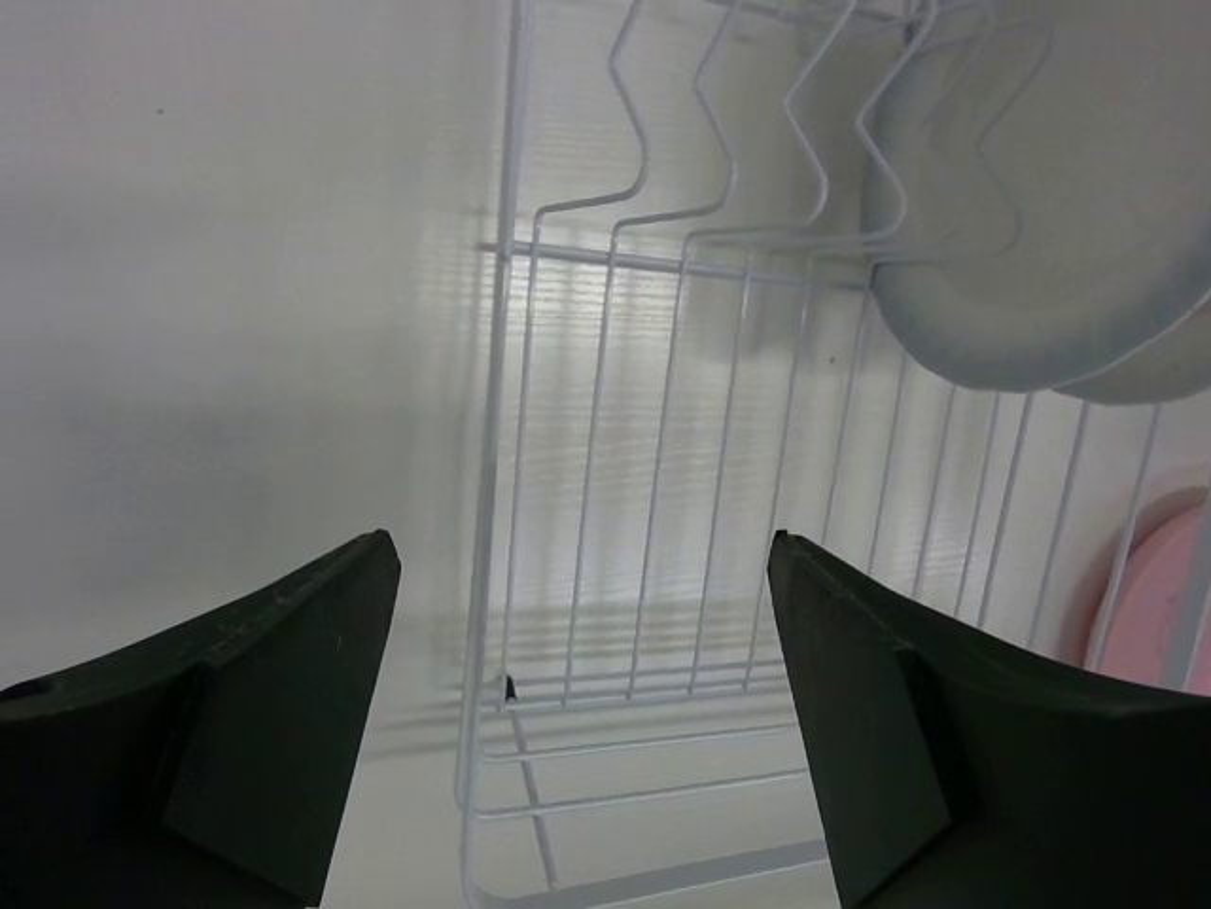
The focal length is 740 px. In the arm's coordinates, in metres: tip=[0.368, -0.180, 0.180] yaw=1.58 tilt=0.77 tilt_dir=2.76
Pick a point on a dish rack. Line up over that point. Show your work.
Dish rack: at (494, 474)
Going straight down, the gripper lands at: (452, 436)
Offset right in the picture ≈ 0.017 m
Offset up in the picture ≈ -0.016 m
Picture right, in the arm's axes = (cos(yaw), sin(yaw)) = (cos(1.58), sin(1.58)) = (-0.009, 1.000)
Picture up, in the arm's axes = (-sin(yaw), cos(yaw)) = (-1.000, -0.009)
Move = offset right × picture right + offset up × picture up = 0.017 × (-0.009, 1.000) + (-0.016) × (-1.000, -0.009) = (0.016, 0.017) m
Goal = tip + move = (0.368, -0.180) + (0.016, 0.017) = (0.384, -0.163) m
Distance to move = √(0.016² + 0.017²) = 0.023 m
Already lined up (within 0.02 m)? 0.023 ≥ 0.02, so no
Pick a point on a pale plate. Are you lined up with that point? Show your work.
Pale plate: at (1032, 247)
Going straight down, the gripper lands at: (452, 436)
Offset right in the picture ≈ 0.186 m
Offset up in the picture ≈ 0.069 m
Picture right, in the arm's axes = (cos(yaw), sin(yaw)) = (cos(1.58), sin(1.58)) = (-0.009, 1.000)
Picture up, in the arm's axes = (-sin(yaw), cos(yaw)) = (-1.000, -0.009)
Move = offset right × picture right + offset up × picture up = 0.186 × (-0.009, 1.000) + 0.069 × (-1.000, -0.009) = (-0.071, 0.185) m
Goal = tip + move = (0.368, -0.180) + (-0.071, 0.185) = (0.297, 0.005) m
Distance to move = √((-0.071)² + 0.185²) = 0.198 m
Lined up (within 0.02 m)? 0.198 ≥ 0.02, so no
